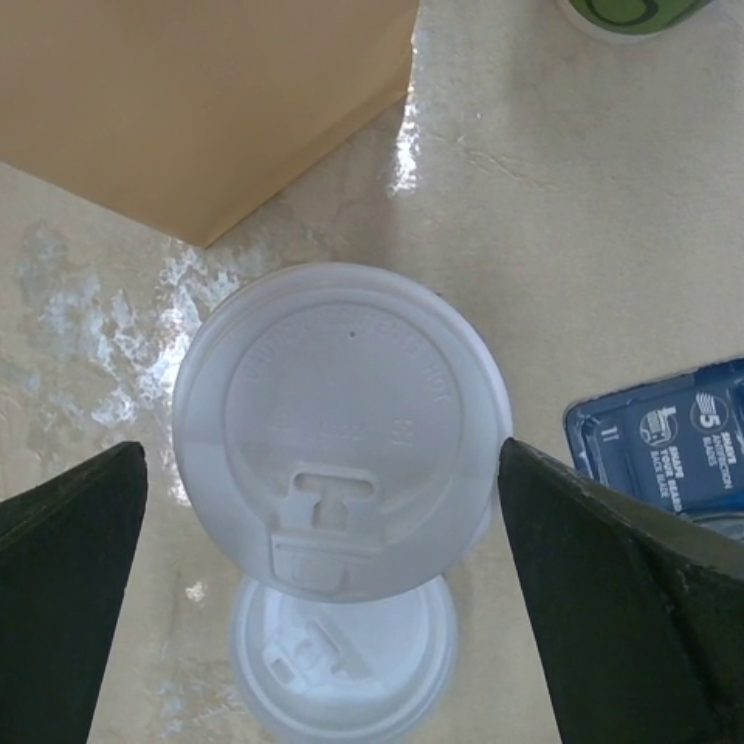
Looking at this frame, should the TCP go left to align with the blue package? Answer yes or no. no
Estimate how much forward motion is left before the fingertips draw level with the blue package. 0.06 m more.
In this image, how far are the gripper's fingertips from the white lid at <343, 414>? 0.01 m away.
